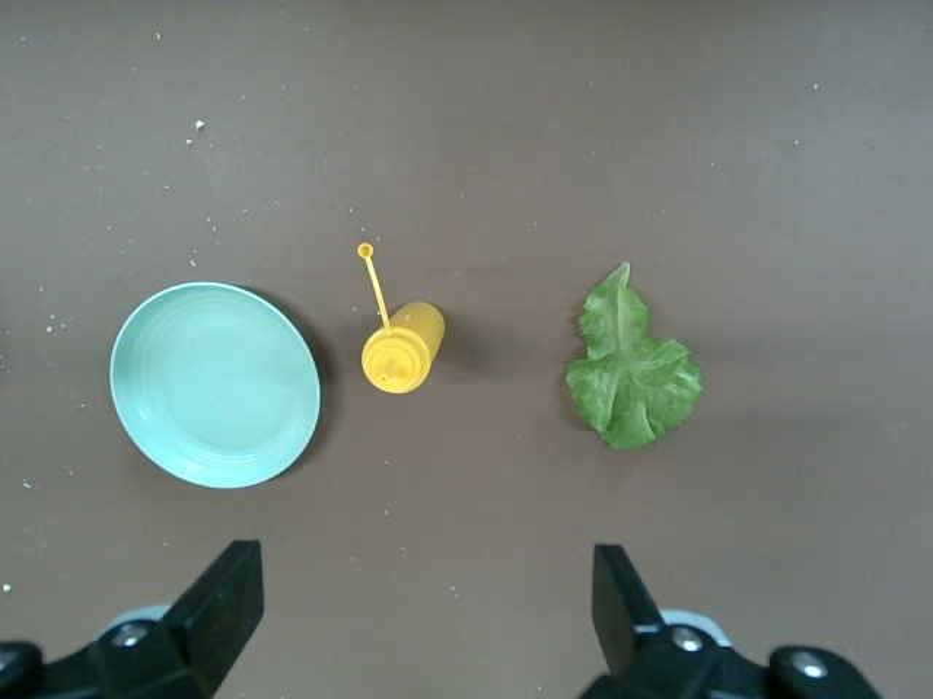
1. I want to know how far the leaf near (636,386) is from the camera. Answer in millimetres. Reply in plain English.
From where the picture was taken, the leaf near (636,386) is about 523 millimetres away.
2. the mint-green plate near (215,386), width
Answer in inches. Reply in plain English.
Side to side, the width of the mint-green plate near (215,386) is about 7.8 inches.
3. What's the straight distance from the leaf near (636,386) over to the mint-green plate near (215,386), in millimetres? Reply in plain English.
The 3D distance between the leaf near (636,386) and the mint-green plate near (215,386) comes to 400 millimetres.
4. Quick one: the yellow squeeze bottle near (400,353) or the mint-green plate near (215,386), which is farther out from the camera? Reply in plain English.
Comparing the mint-green plate near (215,386) with the yellow squeeze bottle near (400,353), the object at greater depth is the mint-green plate.
